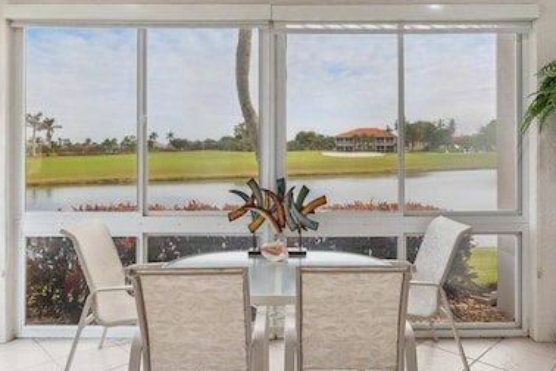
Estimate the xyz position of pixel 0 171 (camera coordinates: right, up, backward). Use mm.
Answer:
(-1966, 110, -3212)

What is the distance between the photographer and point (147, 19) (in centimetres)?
310

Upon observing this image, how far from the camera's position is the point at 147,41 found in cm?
318

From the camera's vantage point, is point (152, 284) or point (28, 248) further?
point (28, 248)

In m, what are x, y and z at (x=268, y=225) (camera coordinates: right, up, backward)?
(-0.07, -0.28, -3.24)

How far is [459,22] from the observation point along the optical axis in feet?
10.1

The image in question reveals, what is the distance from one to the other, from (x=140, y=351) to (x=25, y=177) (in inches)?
79.5

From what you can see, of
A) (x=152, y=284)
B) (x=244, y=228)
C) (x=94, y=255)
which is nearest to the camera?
(x=152, y=284)

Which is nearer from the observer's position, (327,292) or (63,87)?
(327,292)

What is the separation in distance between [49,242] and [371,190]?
2406mm

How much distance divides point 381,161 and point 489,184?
82 centimetres

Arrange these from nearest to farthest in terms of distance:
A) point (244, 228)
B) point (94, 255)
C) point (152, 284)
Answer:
point (152, 284)
point (94, 255)
point (244, 228)

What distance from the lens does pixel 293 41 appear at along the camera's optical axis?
10.4 feet

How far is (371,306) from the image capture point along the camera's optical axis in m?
1.88

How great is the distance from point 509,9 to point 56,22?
321 cm

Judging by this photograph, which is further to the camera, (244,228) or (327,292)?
(244,228)

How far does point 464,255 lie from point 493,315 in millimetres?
489

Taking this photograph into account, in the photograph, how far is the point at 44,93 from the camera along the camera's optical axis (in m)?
3.26

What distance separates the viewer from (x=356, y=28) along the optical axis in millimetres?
3092

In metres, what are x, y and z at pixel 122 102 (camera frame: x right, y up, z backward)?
(-1.13, 0.62, -3.24)

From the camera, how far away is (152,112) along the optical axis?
3238 mm

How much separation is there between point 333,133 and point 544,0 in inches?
69.7

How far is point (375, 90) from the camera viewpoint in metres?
3.21
